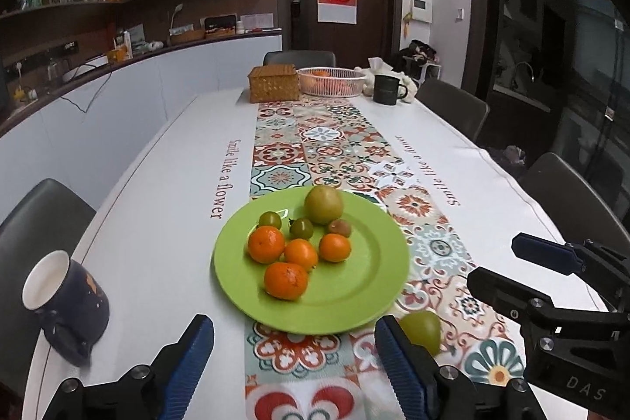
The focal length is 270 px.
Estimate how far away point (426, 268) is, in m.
0.292
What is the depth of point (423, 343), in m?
0.189
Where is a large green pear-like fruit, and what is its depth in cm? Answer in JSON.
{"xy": [323, 204], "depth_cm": 31.0}
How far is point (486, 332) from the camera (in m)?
0.227
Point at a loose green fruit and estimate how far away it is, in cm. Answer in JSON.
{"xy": [422, 328], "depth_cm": 19.3}
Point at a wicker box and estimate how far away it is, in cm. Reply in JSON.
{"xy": [273, 83], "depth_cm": 71.5}
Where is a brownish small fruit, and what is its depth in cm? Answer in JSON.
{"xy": [340, 227], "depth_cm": 30.3}
